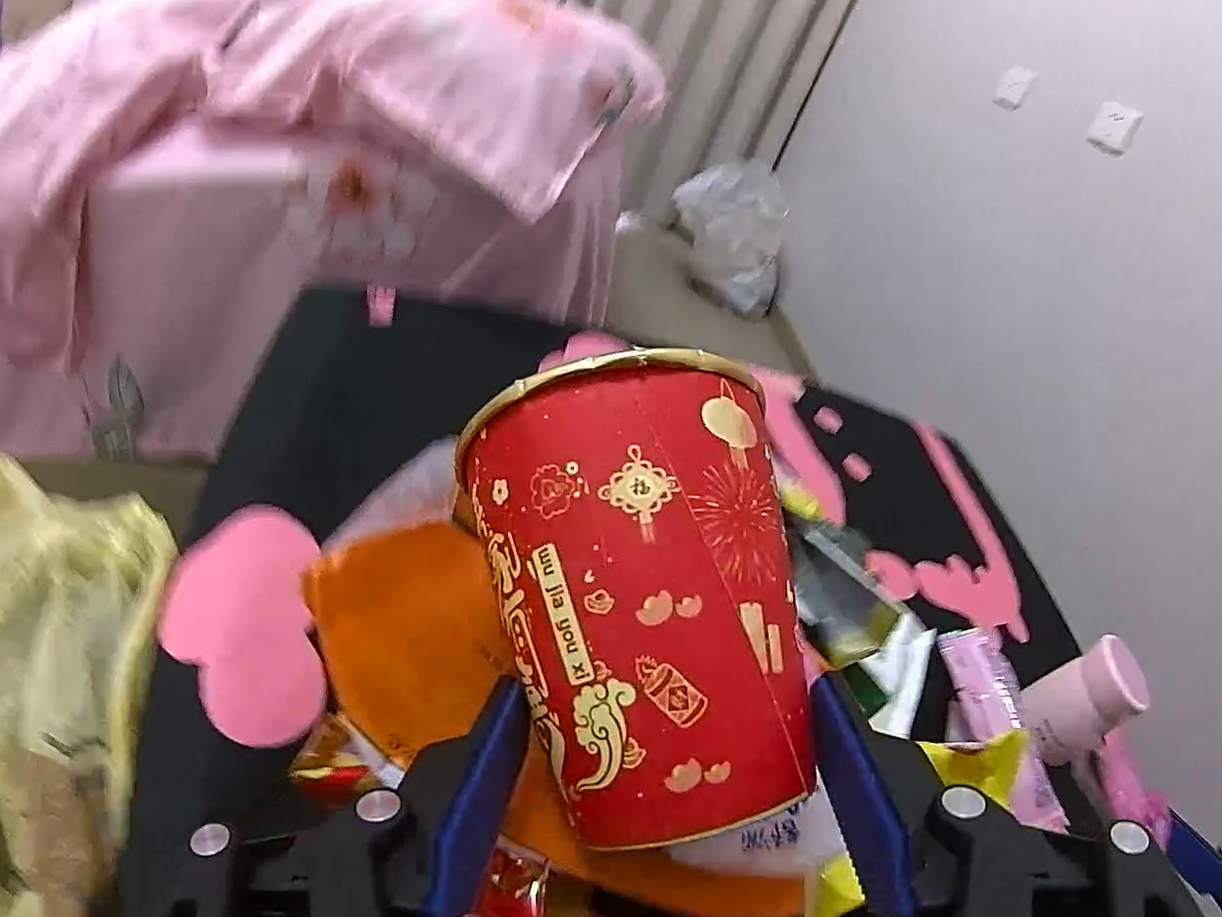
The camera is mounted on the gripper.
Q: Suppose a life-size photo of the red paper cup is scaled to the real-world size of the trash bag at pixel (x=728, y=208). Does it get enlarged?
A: yes
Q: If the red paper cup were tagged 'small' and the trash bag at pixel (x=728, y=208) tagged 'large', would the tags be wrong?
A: no
